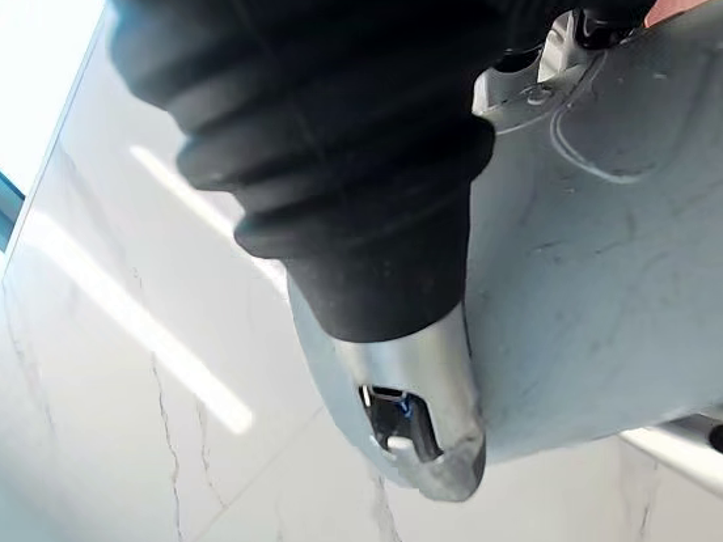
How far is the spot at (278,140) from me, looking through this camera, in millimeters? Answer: approx. 51 millimeters
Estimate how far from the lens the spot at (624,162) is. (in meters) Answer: approx. 0.082 meters
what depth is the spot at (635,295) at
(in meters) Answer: approx. 0.080 meters
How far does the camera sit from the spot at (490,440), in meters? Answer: approx. 0.091 meters
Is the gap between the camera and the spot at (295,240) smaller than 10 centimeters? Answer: yes
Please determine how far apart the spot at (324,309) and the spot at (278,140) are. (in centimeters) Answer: approx. 3.1 centimeters
